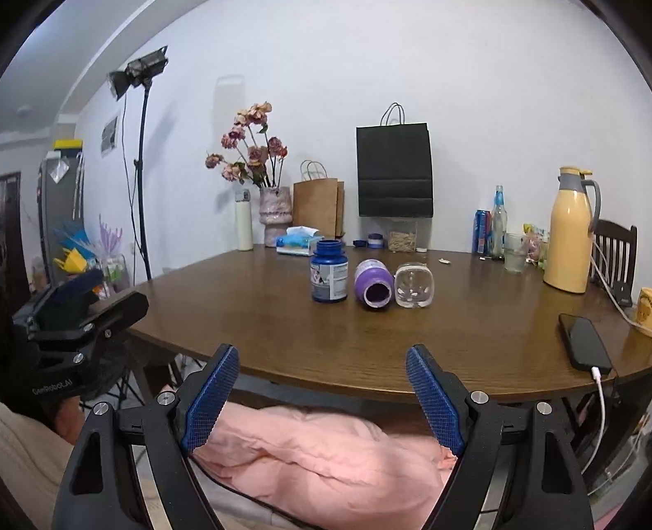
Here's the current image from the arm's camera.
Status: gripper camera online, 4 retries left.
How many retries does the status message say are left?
4 retries
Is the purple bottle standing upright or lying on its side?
The purple bottle is lying on its side.
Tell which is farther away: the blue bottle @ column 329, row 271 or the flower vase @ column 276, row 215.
flower vase
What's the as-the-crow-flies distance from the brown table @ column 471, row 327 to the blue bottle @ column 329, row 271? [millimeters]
234
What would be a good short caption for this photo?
Gripper facing a cluttered wooden table
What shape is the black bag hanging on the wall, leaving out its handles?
The black bag is rectangular.
